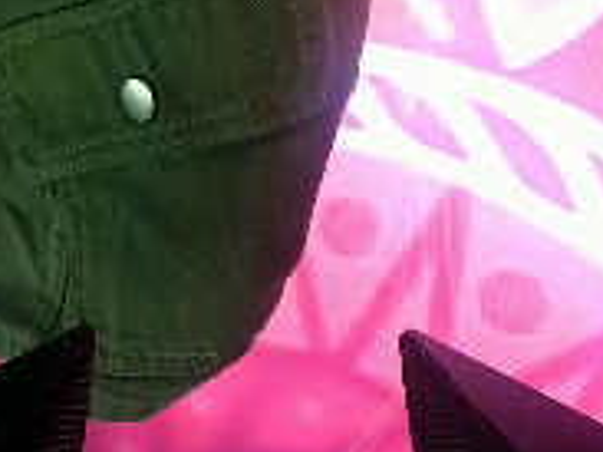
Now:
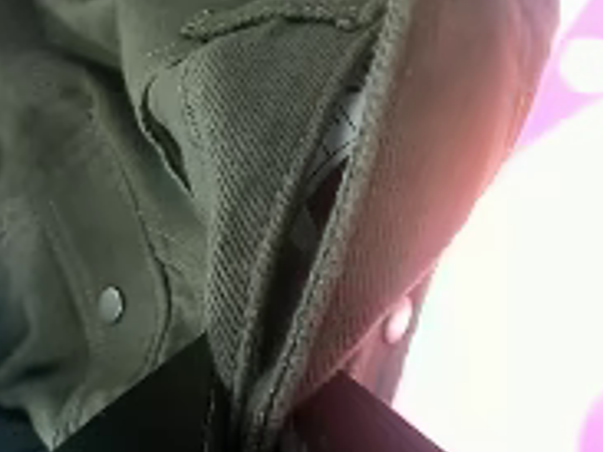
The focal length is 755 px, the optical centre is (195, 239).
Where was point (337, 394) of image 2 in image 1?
on the gripper
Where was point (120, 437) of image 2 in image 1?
on the gripper
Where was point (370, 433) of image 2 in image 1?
on the gripper
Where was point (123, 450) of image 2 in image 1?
on the gripper
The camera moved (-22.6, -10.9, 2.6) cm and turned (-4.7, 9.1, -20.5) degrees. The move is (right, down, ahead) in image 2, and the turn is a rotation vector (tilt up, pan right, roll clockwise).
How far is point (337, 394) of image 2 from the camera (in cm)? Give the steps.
In image 1: it moves with the camera, so can't triangulate
Depth by eye ≈ 12.5 cm
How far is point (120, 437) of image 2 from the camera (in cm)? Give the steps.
In image 1: it moves with the camera, so can't triangulate
Depth by eye ≈ 10.9 cm
